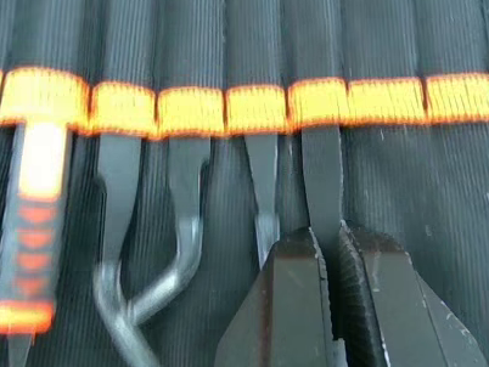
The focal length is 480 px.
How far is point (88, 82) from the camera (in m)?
0.105
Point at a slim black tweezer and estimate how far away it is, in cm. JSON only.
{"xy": [320, 176], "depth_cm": 10.2}
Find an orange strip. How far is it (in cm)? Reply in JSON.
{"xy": [386, 97], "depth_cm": 10.8}
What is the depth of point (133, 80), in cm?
10.7
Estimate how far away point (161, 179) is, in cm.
10.3
